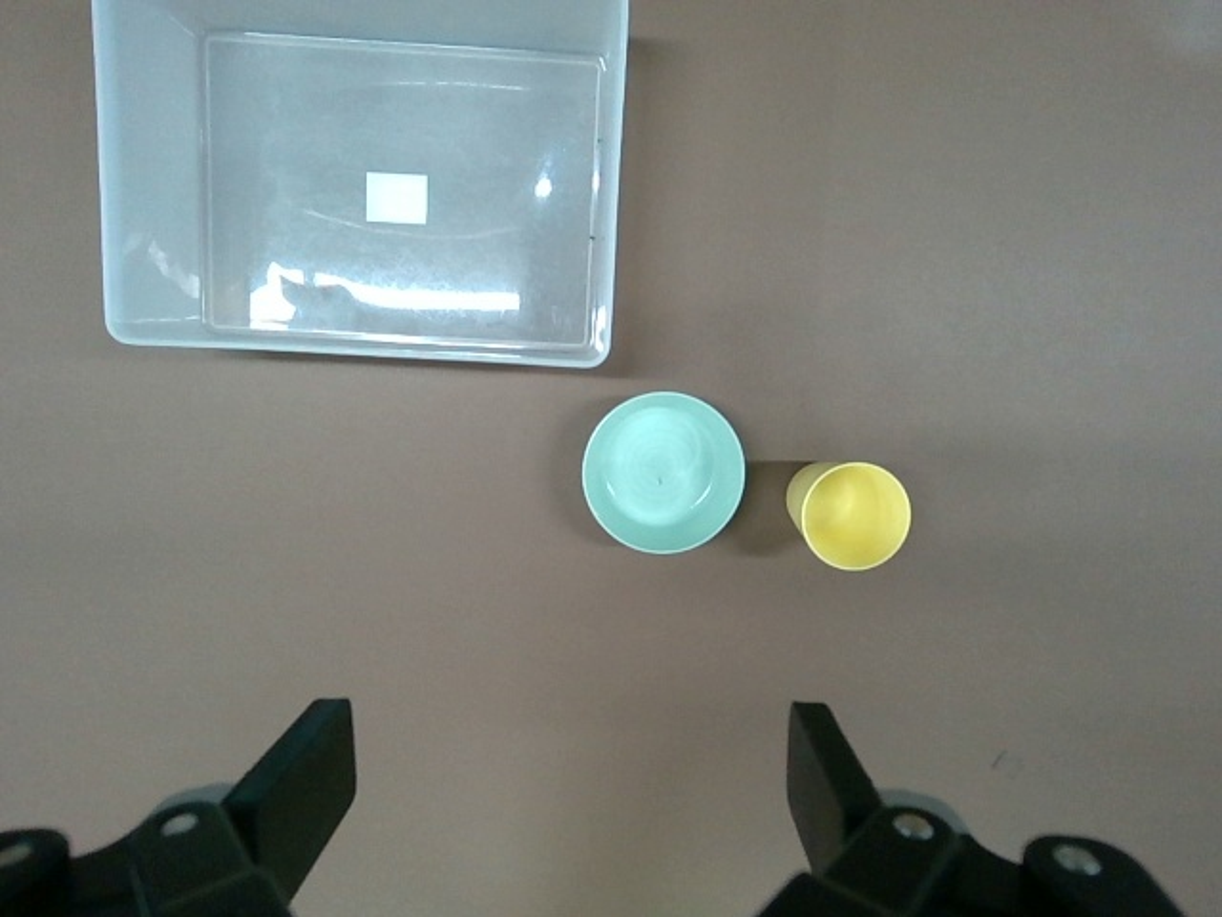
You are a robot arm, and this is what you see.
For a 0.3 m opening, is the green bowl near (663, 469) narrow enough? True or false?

true

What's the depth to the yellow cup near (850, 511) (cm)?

Depth: 56.2 cm.

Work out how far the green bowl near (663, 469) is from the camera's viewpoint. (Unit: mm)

Depth: 587 mm.

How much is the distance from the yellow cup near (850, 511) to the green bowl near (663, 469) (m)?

Straight line: 0.147 m.

